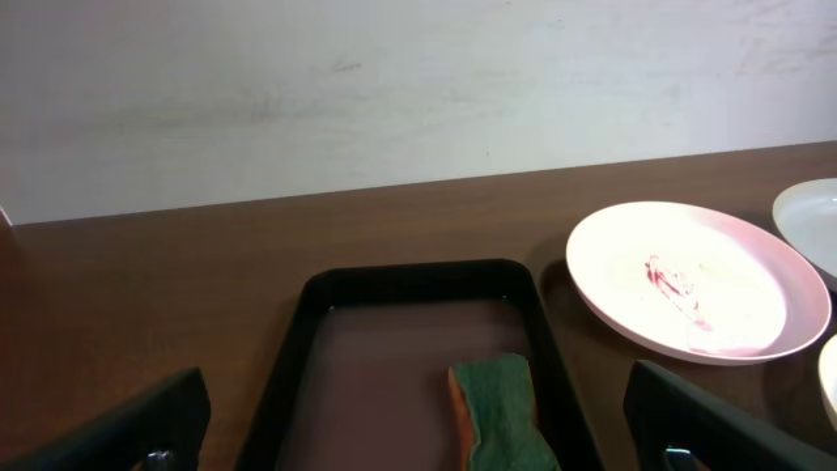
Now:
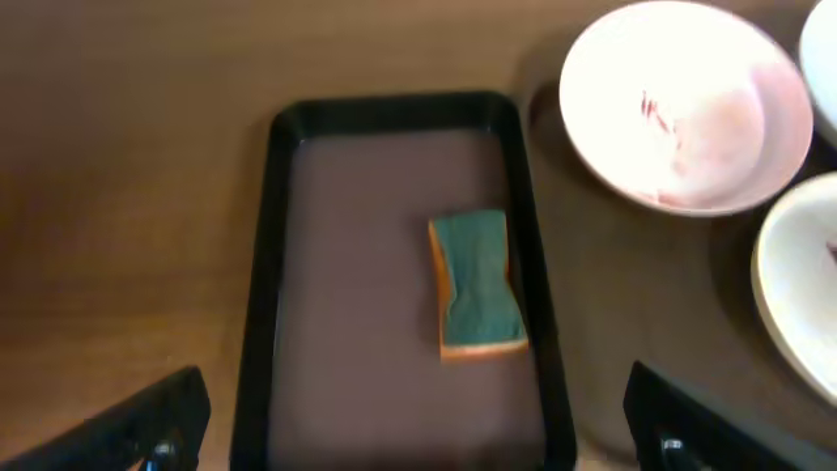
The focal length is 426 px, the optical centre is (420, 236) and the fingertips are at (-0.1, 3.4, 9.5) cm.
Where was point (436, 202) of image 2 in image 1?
[456, 357]
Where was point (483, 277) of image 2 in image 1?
[510, 417]
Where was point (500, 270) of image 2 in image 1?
[527, 413]
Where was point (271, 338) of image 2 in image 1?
out of view
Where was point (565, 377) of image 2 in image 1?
out of view
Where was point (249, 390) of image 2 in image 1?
out of view
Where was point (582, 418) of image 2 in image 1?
out of view
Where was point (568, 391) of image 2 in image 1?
out of view
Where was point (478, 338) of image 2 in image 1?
out of view
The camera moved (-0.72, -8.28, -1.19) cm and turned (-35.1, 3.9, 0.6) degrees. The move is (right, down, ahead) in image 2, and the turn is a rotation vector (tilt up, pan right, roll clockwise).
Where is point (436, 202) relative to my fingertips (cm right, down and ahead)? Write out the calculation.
In image 1: (456, 357)
Lens distortion: small
Without the rotation = (456, 357) rotated by (35.1, -3.9, -0.6) degrees = (426, 87)
Shift in y = 87 - 202 = -115 px
Pixels from centre = 87 - 236 = -149 px
Depth = (focal length * move down - pixels from centre * move ahead) / shift = (426 * (-8.28) - (-149) * (-1.19)) / (-115) = (-3527.28 - 177.31) / (-115) = -3704.59 / (-115) = 32.2 cm
Right of the camera = (x - centre x) * depth / focal length = (436 - 420) * 32.2 / 426 = 1.2 cm
Down from the camera = (y - centre y) * depth / focal length = (202 - 236) * 32.2 / 426 = -2.6 cm
From the fingertips = (right, down, depth) - fingertips = (1.2, -2.6, 32.2) - (-0.1, 3.4, 9.5) = (1.3, -6.0, 22.7) cm
Between the fingers? no
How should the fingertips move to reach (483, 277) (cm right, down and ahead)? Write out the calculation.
In image 1: (510, 417)
Lens distortion: small
Without the rotation = (510, 417) rotated by (35.1, -3.9, -0.6) degrees = (475, 144)
Shift in y = 144 - 277 = -133 px
Pixels from centre = 144 - 236 = -92 px
Depth = (focal length * move down - pixels from centre * move ahead) / shift = (426 * (-8.28) - (-92) * (-1.19)) / (-133) = (-3527.28 - 109.48) / (-133) = -3636.76 / (-133) = 27.3 cm
Right of the camera = (x - centre x) * depth / focal length = (483 - 420) * 27.3 / 426 = 4.0 cm
Down from the camera = (y - centre y) * depth / focal length = (277 - 236) * 27.3 / 426 = 2.6 cm
From the fingertips = (right, down, depth) - fingertips = (4.0, 2.6, 27.3) - (-0.1, 3.4, 9.5) = (4.1, -0.8, 17.8) cm
Between the fingers? no
